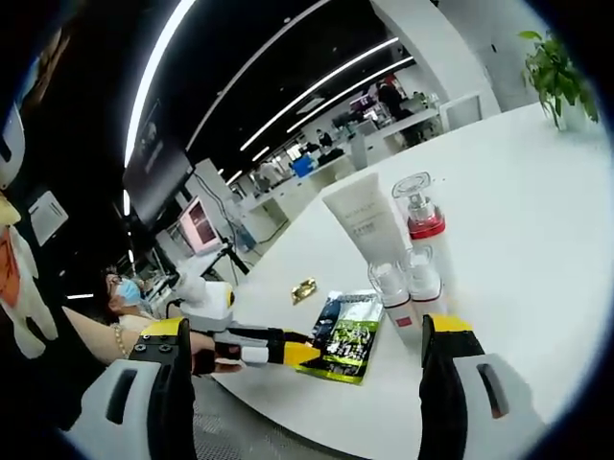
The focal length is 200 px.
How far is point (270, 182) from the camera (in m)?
4.818
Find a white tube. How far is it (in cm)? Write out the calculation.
Position in the image: (361, 208)
Edge pixels: (347, 234), (392, 213)
Span in the image = √((392 - 347)² + (234 - 213)²) = 50 px
Real span ≈ 5.0 cm
Depth = focal length × real span / span in the image = 200 × 5.0 / 50 = 20.0 cm
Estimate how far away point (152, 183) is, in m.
0.700
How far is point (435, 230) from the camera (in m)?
0.154
